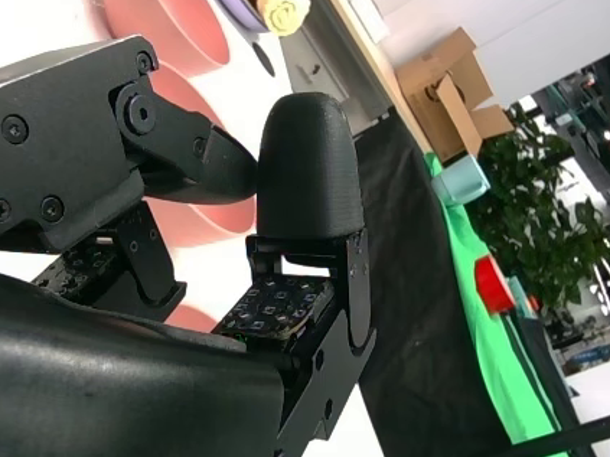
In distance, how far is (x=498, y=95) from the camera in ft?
7.744

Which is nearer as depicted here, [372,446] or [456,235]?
[372,446]

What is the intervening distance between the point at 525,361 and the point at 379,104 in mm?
1227

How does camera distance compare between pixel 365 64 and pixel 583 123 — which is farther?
pixel 583 123

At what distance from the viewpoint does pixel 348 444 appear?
1.595 feet

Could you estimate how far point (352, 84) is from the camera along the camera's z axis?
195.9 centimetres

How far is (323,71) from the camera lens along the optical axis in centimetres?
192.5

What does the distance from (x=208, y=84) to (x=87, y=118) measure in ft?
1.656

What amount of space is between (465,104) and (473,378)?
157.4cm

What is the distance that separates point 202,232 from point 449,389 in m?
0.694

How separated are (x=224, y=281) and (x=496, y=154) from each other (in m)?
3.384

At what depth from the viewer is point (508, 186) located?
11.498 ft

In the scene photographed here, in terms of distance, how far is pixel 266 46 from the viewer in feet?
2.691

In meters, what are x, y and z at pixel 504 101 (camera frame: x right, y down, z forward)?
(0.826, -0.528, 2.383)

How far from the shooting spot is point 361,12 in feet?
6.325

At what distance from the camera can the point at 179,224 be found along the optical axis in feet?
1.053

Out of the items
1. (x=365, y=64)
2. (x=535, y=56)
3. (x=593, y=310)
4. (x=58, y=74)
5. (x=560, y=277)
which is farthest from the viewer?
(x=593, y=310)

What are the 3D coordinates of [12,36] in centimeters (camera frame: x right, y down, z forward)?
(-17.5, -11.5, 33.6)

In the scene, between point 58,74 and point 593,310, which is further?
point 593,310

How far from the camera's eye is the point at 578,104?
4022mm

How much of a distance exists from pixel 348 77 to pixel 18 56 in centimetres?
169.4

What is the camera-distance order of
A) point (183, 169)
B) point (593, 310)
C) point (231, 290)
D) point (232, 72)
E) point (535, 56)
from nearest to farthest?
1. point (183, 169)
2. point (231, 290)
3. point (232, 72)
4. point (535, 56)
5. point (593, 310)

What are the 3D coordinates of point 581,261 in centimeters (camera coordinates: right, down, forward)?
(161.8, 19.4, 333.8)
